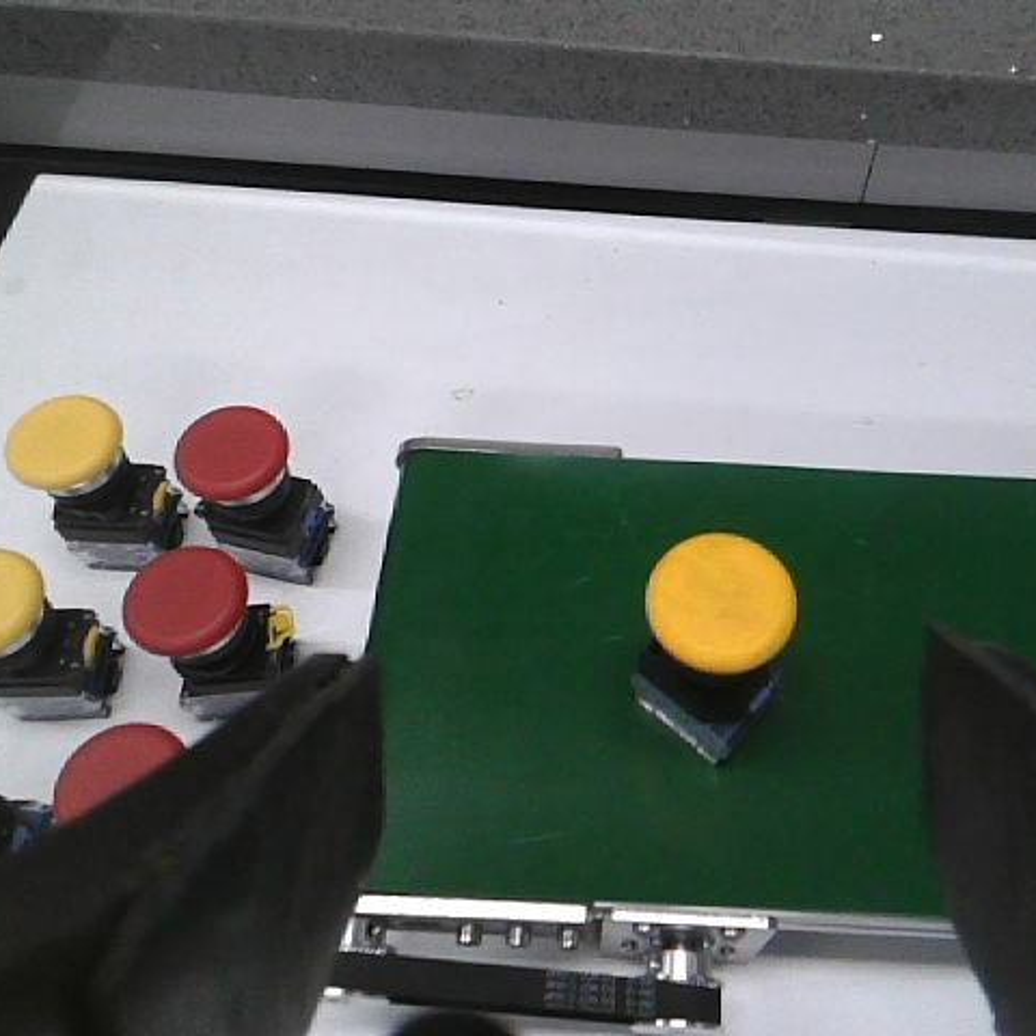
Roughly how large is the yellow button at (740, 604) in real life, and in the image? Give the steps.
Physical size ~ 3.9 cm
Endpoints: (646, 604), (795, 604)
Size in the image = 795 - 646 = 149 px
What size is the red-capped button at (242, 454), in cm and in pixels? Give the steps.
Physical size ~ 3.7 cm
Endpoints: (175, 454), (288, 454)
Size in the image = 288 - 175 = 113 px
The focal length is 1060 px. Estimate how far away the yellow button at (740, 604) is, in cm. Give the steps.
Depth = focal length * physical size / size in the image = 1060 * 3.9 / 149 = 27.7 cm
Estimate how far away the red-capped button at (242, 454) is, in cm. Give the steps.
Depth = focal length * physical size / size in the image = 1060 * 3.7 / 113 = 34.7 cm
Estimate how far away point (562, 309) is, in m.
0.494
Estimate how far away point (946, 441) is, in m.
0.461
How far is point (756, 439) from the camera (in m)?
0.459
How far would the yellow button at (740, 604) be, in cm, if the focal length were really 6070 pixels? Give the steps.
Depth = focal length * physical size / size in the image = 6070 * 3.9 / 149 = 158.9 cm
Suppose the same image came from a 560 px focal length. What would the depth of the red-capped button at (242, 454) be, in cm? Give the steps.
Depth = focal length * physical size / size in the image = 560 * 3.7 / 113 = 18.3 cm
